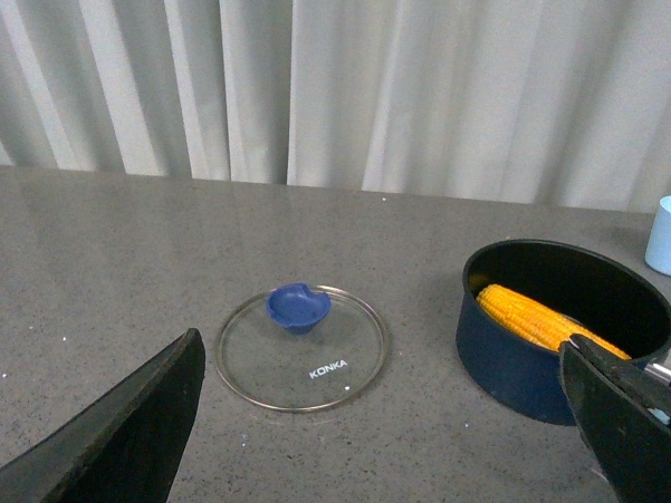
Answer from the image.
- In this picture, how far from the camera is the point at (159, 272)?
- 552 millimeters.
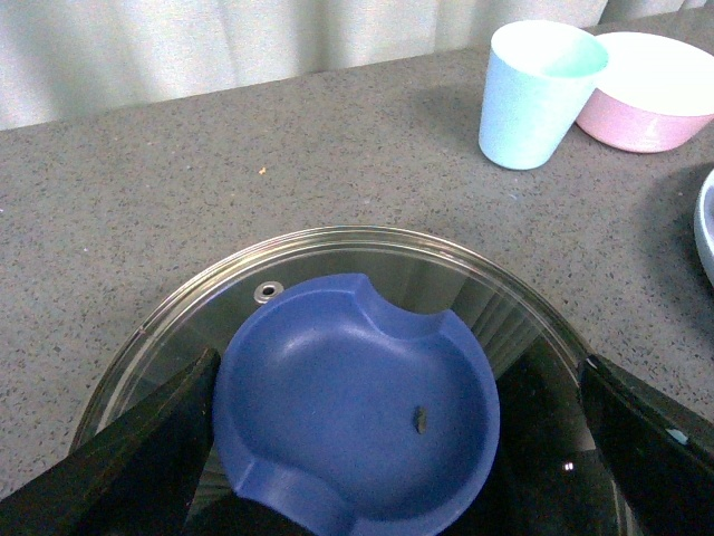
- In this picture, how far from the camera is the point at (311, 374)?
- 101 millimeters.
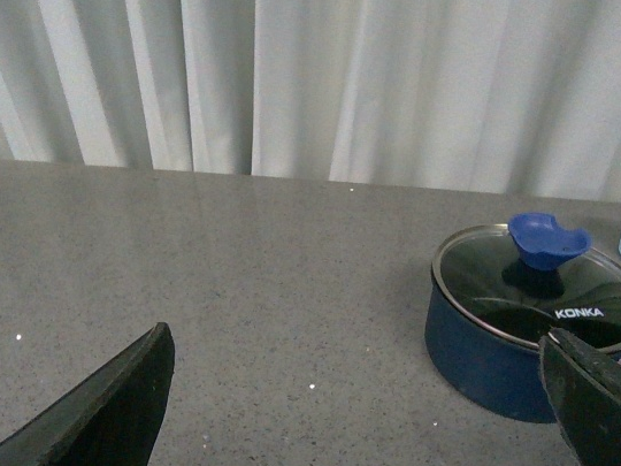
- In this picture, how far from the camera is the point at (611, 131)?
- 653 millimeters.
